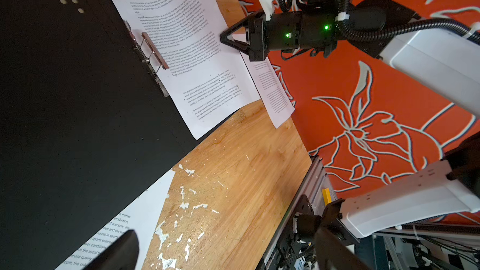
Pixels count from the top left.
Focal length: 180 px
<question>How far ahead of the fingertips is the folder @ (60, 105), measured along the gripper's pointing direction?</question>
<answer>About 168 mm.</answer>
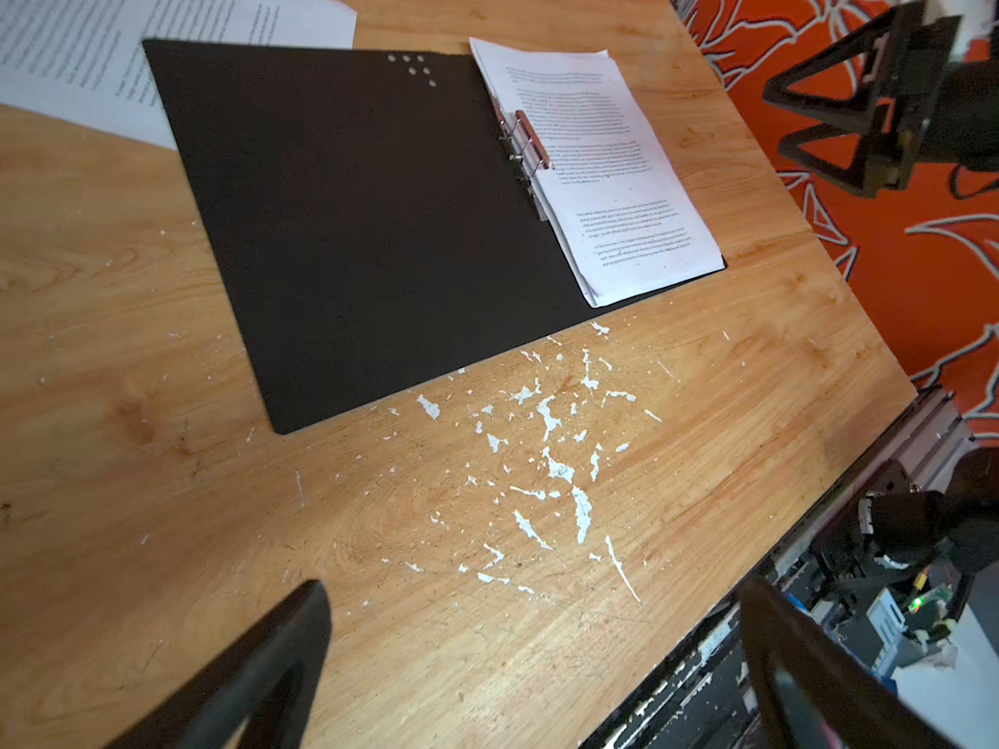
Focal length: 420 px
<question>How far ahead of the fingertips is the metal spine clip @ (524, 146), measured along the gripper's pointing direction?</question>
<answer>About 402 mm.</answer>
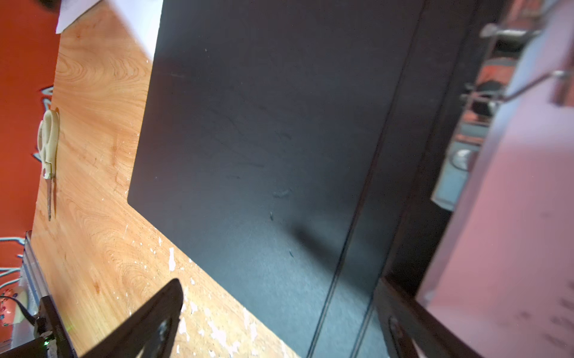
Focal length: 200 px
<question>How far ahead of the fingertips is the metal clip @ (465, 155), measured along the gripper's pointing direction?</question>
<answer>About 16 mm.</answer>
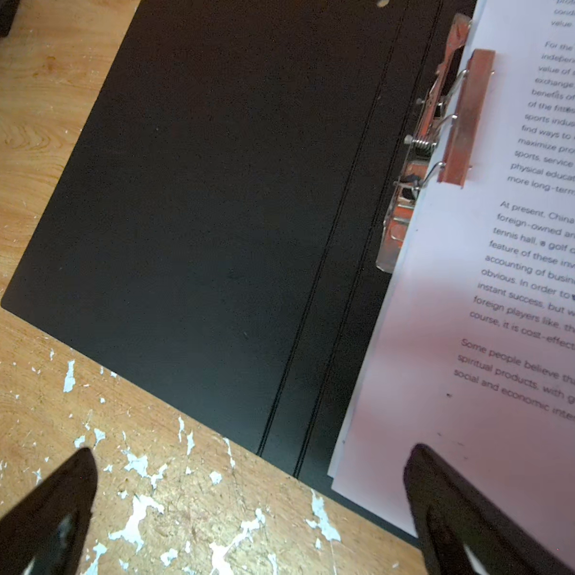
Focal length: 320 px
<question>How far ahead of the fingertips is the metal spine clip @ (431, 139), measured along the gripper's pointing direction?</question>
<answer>About 117 mm.</answer>
